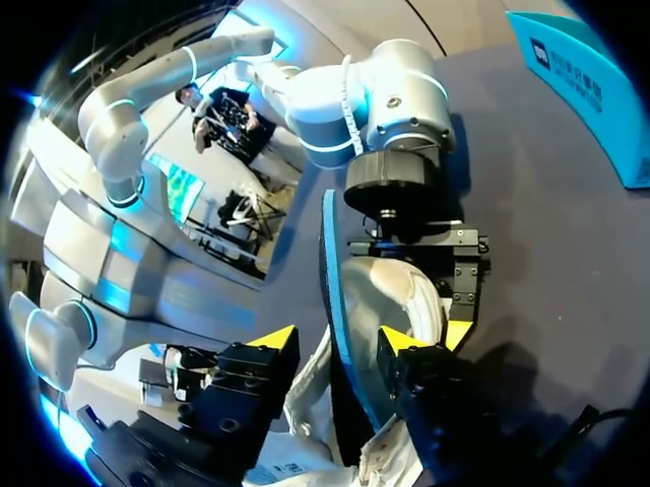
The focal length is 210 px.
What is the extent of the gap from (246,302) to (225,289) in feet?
0.288

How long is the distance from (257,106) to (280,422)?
1.844 m

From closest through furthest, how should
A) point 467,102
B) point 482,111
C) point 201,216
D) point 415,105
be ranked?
point 415,105 → point 482,111 → point 467,102 → point 201,216

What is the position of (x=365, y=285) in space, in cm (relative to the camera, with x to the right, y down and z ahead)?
(1.6, 2.2, 12.9)

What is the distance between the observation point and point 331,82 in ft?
0.631

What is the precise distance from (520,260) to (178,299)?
759 mm

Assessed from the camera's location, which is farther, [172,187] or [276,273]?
[172,187]

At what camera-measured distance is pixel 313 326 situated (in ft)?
0.961

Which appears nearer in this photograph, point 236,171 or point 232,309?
point 232,309

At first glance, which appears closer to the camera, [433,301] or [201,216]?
[433,301]

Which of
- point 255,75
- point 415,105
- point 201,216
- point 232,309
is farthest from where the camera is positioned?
point 201,216

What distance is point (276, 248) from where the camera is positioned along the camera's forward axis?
0.464 meters

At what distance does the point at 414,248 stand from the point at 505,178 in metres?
0.160

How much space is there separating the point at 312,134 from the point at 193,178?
2.522 metres

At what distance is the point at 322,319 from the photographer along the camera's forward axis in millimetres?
287

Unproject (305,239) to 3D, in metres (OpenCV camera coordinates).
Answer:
(-0.063, -0.018, 0.401)

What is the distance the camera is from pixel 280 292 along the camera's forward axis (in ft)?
1.250

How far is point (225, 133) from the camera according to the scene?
1.254 m

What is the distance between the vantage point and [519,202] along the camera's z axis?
0.167 meters

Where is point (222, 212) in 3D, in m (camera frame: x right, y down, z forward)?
(-1.285, -0.412, 2.101)

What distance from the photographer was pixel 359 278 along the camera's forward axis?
0.422ft

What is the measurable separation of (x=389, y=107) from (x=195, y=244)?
0.728 meters

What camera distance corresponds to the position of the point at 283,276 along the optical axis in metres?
0.397
